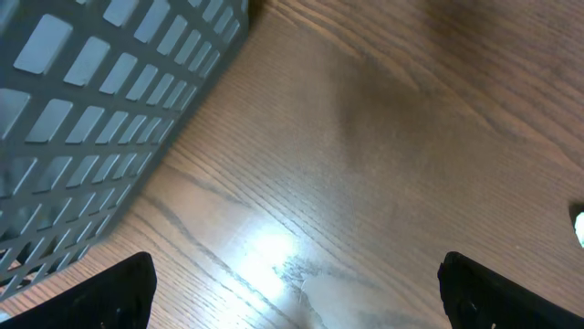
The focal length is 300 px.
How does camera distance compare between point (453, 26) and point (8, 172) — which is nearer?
point (8, 172)

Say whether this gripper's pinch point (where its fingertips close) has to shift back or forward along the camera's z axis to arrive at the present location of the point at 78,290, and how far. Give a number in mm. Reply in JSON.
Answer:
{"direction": "back", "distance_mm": 25}

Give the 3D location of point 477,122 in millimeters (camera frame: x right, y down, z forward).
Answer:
(170, -39, 273)

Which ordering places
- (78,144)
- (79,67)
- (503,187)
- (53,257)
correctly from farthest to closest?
(503,187), (53,257), (78,144), (79,67)

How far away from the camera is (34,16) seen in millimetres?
110

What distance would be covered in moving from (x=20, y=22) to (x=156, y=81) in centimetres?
9.7

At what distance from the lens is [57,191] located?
185 millimetres

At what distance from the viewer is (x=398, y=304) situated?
282 mm

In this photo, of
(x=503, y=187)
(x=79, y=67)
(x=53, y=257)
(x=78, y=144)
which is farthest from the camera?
(x=503, y=187)

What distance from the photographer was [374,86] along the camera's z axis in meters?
0.286

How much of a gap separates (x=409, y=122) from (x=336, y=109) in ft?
0.231

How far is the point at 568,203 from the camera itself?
26.1cm

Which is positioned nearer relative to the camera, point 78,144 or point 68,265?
point 78,144

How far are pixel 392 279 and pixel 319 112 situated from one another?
0.176 m

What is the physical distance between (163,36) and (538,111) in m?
0.314

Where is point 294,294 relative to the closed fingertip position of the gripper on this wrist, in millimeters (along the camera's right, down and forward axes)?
(1, 96, 202)

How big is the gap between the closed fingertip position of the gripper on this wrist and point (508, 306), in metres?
0.057

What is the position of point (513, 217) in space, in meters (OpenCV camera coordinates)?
(0.200, 0.047, 0.268)

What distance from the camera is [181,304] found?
316mm

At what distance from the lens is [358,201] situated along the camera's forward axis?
28.8 cm

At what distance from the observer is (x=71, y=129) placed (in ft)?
0.534

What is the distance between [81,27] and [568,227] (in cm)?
38.1

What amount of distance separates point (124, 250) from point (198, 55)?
0.766 feet

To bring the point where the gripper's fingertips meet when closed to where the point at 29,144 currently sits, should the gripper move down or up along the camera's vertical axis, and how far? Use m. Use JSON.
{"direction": "up", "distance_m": 0.044}

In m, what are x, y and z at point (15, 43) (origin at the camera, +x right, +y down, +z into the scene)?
(-0.104, -0.045, 0.109)

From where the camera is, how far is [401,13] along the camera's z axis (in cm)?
28.3

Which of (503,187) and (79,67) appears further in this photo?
(503,187)
